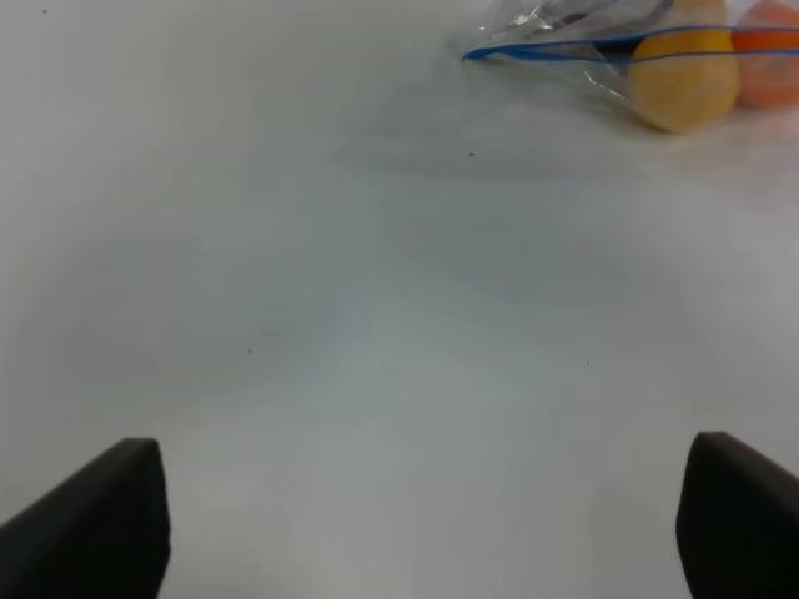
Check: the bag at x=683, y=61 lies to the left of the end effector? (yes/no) No
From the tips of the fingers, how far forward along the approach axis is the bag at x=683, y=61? 357 millimeters
